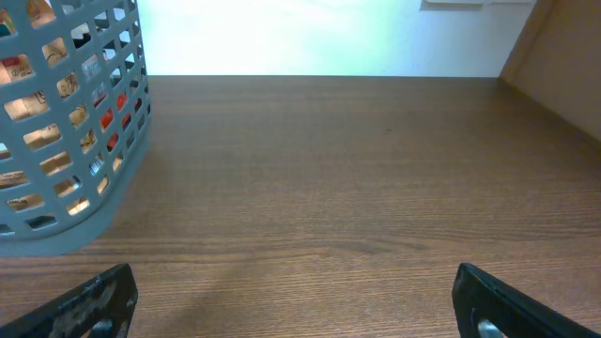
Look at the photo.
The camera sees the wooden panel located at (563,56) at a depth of 54.6 cm.
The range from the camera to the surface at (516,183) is 38.4 cm.
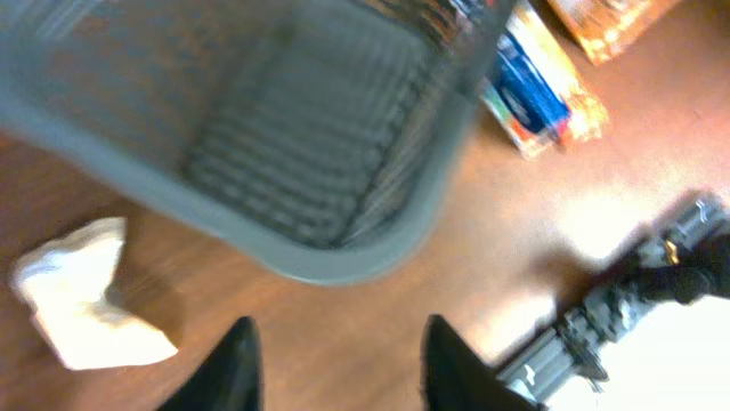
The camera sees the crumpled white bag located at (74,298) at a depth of 38.8 cm.
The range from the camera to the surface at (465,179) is 53.8 cm.
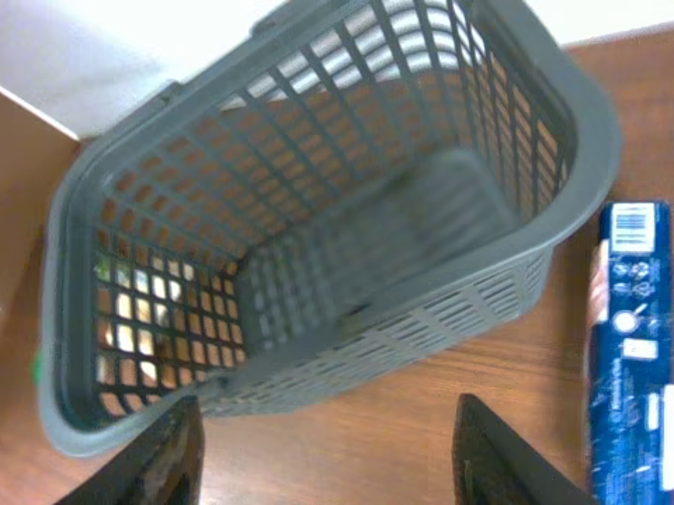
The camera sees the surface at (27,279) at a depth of 92.0 cm.
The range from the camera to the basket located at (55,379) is 35.0 cm.
